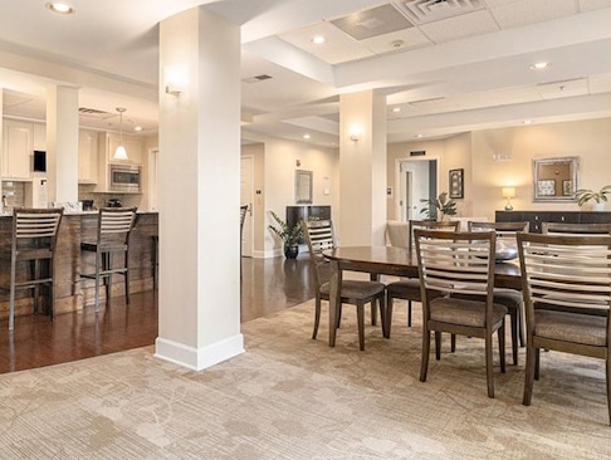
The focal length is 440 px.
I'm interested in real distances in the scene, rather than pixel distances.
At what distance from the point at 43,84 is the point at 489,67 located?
15.8 feet

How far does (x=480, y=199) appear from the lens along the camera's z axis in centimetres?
891

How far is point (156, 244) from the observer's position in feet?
18.2

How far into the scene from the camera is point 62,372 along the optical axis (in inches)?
114

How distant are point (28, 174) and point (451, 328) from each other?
7.41 m

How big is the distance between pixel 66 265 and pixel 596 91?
7731mm

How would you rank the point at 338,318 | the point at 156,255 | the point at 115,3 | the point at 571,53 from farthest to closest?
1. the point at 156,255
2. the point at 571,53
3. the point at 338,318
4. the point at 115,3

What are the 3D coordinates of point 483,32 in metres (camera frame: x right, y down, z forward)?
(1.73, -1.94, 4.37)

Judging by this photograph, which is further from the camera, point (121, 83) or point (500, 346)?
point (121, 83)

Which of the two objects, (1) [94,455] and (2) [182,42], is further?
(2) [182,42]

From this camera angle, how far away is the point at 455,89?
564 centimetres

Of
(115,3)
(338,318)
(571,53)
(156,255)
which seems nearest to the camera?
(115,3)

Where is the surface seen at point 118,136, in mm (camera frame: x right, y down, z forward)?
(-3828, -1923, 8708)

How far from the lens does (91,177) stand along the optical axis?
8382mm

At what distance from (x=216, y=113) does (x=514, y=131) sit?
7168 mm

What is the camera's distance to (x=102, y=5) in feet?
9.73

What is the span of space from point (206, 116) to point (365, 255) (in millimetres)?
1630

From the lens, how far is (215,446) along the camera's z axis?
211 centimetres

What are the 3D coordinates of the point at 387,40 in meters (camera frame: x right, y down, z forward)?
(0.84, -1.95, 4.52)

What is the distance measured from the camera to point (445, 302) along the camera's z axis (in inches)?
117

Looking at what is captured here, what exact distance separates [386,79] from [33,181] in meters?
6.30

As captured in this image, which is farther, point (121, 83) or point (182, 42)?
point (121, 83)

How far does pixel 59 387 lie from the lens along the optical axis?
2673 millimetres
